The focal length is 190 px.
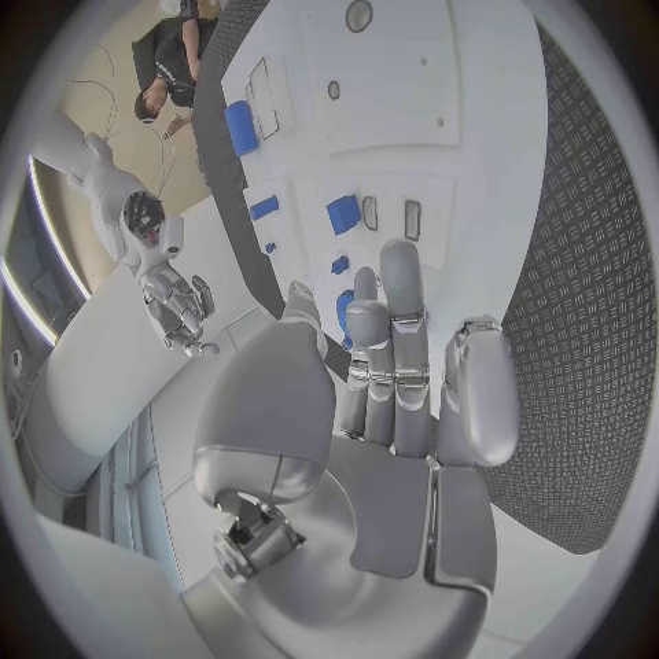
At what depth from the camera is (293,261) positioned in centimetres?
24.7

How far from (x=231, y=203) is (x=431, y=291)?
16.89 inches

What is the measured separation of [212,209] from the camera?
3.262 feet

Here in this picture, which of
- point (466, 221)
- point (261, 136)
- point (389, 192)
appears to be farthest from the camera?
point (261, 136)

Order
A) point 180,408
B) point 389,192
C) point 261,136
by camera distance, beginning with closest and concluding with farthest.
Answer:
point 389,192, point 261,136, point 180,408

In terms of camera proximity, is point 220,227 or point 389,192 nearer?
point 389,192

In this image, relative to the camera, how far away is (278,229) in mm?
231

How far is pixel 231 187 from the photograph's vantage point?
1.012ft

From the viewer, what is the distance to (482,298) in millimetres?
98

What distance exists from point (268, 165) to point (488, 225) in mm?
234

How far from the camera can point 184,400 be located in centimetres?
102.8

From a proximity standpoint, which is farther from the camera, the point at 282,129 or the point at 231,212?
the point at 231,212

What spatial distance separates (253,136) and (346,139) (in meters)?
0.155

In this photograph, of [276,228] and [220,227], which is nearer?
[276,228]

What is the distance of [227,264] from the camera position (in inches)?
46.63

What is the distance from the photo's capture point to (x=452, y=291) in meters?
0.114

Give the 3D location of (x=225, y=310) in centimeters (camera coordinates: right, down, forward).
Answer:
(-83.8, -14.1, 130.4)

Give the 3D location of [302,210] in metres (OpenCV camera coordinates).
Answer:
(-0.033, -0.108, 0.186)

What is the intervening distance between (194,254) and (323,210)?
1287 mm

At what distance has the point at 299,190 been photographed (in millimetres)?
172

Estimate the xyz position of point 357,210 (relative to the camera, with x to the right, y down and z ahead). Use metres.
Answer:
(0.019, -0.078, 0.133)

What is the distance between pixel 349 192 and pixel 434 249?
2.99 inches

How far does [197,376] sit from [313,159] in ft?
4.859
